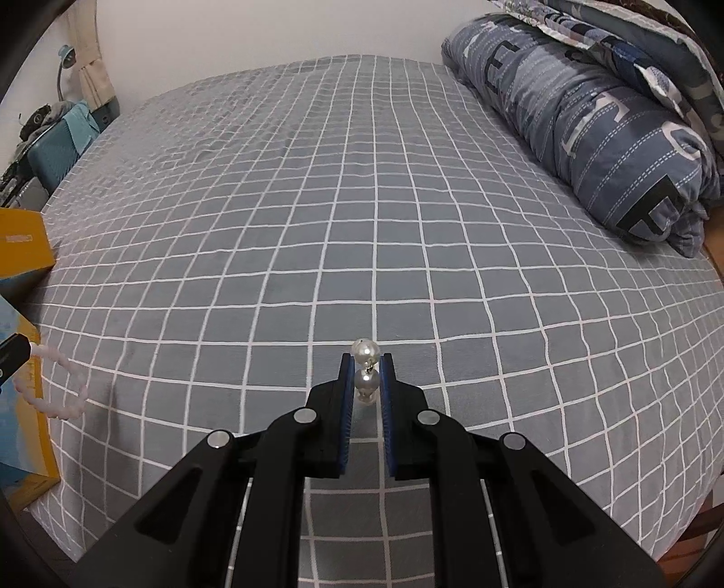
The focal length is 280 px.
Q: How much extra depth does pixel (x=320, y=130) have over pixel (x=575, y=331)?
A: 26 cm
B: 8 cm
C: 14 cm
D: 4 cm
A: A: 26 cm
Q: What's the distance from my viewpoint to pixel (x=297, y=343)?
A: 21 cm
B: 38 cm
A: A: 21 cm
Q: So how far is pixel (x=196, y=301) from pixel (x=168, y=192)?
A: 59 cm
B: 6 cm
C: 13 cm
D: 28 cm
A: D: 28 cm
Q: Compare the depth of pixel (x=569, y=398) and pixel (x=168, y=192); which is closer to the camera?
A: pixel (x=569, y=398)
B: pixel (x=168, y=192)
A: A: pixel (x=569, y=398)
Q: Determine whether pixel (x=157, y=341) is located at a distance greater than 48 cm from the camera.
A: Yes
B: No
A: B: No
